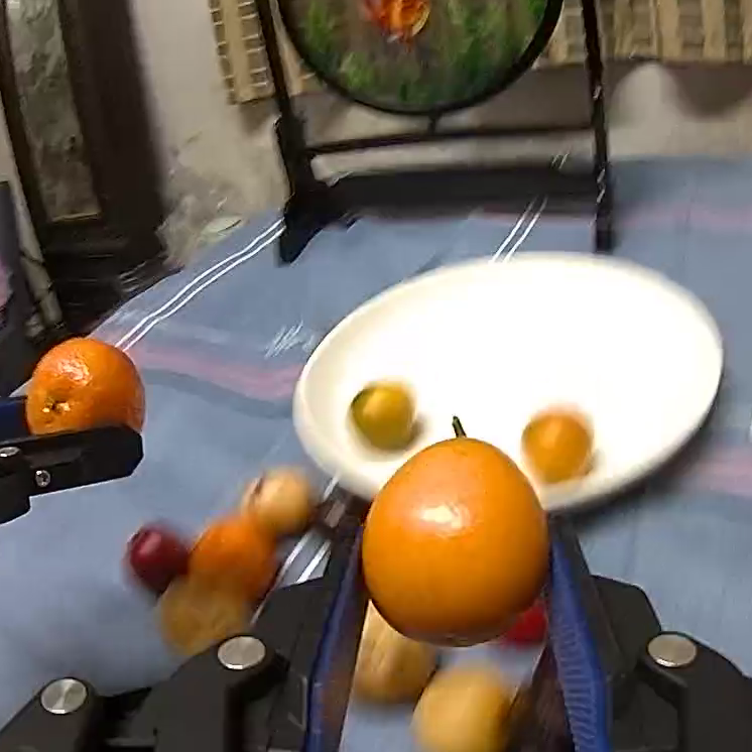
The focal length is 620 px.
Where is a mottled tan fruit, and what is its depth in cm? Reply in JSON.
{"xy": [380, 413], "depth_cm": 33.7}
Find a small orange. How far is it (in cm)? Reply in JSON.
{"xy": [84, 381], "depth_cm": 17.5}
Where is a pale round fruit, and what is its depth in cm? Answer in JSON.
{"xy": [465, 714], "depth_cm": 19.2}
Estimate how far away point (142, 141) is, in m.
1.474
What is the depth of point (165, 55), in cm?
139.9
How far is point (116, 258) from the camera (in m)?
1.560
